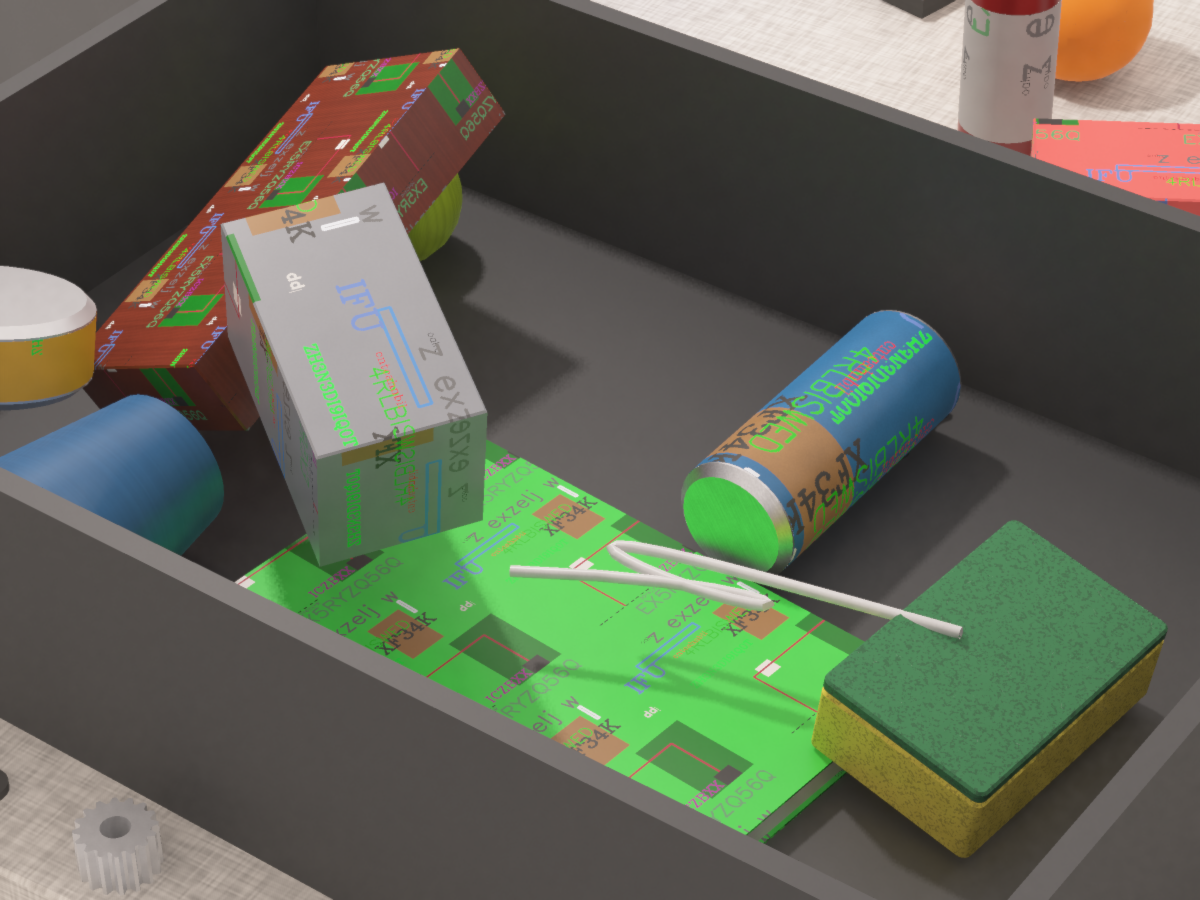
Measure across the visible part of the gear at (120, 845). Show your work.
Real size ≈ 3.0 cm
Edges: (75, 853), (160, 839)
Apparent size = √((160 - 75)² + (853 - 839)²) = 86 px
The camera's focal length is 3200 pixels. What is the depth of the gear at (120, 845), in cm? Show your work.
Distance from the camera = focal length · real size / apparent size = 3200 · 3.0 / 86 = 111.6 cm
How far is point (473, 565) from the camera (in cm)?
126.0
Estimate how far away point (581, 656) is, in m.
1.216
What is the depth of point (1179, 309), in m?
1.279
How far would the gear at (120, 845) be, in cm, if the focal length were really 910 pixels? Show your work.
Distance from the camera = focal length · real size / apparent size = 910 · 3.0 / 86 = 31.7 cm
